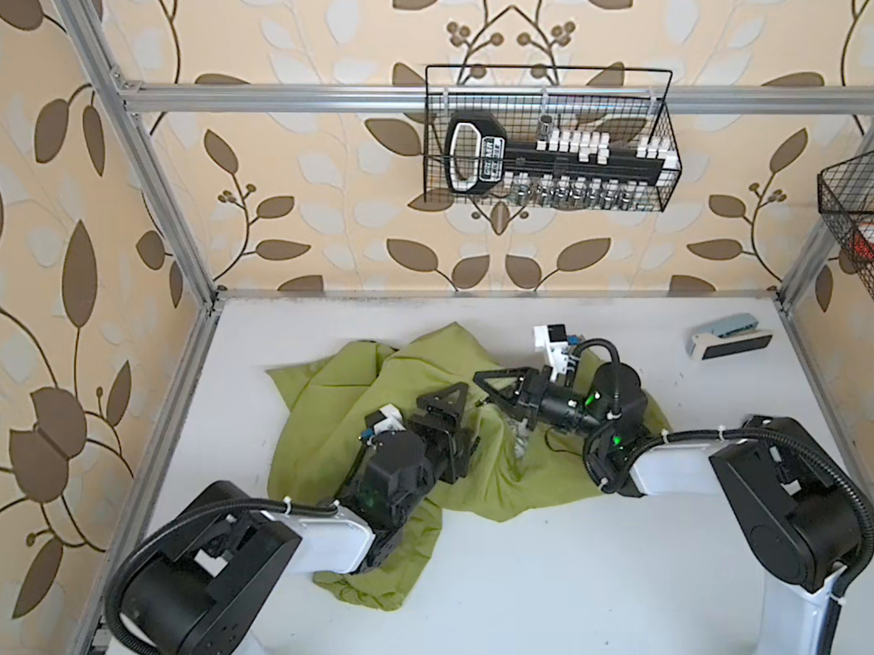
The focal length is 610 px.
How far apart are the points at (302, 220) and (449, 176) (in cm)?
37.3
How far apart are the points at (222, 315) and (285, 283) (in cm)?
13.8
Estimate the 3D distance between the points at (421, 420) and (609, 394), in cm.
24.3
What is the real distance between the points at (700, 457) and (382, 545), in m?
0.358
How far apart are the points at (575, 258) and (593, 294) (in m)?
0.089
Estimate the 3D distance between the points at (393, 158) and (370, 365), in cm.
34.9
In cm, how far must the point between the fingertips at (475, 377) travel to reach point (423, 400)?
8.9
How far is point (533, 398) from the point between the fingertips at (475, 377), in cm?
10.7
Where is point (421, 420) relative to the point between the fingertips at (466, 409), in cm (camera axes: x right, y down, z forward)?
-6.0, 0.6, -9.0
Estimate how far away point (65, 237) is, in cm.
85.2
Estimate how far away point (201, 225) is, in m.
1.146
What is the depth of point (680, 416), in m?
1.055
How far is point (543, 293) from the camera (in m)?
1.269
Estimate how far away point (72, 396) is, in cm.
86.6
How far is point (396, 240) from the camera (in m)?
1.168
